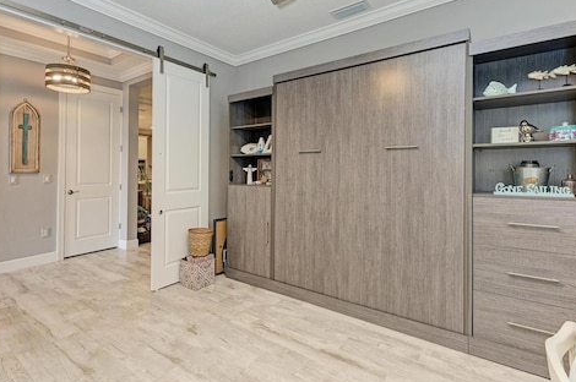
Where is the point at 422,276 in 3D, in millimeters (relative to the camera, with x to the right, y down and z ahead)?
(997, 631, 2527)

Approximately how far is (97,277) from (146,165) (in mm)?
6212

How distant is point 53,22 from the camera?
2.24 m

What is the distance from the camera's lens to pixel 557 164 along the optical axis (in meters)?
2.37

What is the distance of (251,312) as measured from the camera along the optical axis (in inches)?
112

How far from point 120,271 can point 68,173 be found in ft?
5.40

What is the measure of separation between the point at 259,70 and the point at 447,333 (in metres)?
3.37

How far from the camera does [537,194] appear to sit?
7.10 feet

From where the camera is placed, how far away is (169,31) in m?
3.14

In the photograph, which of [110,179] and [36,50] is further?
[110,179]

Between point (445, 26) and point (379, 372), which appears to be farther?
point (445, 26)

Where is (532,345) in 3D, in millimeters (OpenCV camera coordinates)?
(1504, 952, 2178)

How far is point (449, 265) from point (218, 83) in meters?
3.19

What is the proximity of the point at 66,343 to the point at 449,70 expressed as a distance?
3.42m

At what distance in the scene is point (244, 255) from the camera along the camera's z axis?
3.61 m

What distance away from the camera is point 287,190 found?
3.20 metres

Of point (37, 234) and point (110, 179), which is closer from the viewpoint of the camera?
point (37, 234)

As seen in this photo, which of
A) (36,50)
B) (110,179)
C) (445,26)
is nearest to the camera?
(445,26)

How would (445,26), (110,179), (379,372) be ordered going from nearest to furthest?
(379,372), (445,26), (110,179)

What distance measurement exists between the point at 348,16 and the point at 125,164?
3877mm

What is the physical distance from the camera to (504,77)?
248 cm

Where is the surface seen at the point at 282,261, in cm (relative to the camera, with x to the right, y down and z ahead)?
(-8, 71, 327)

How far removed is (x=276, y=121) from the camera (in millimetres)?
3239
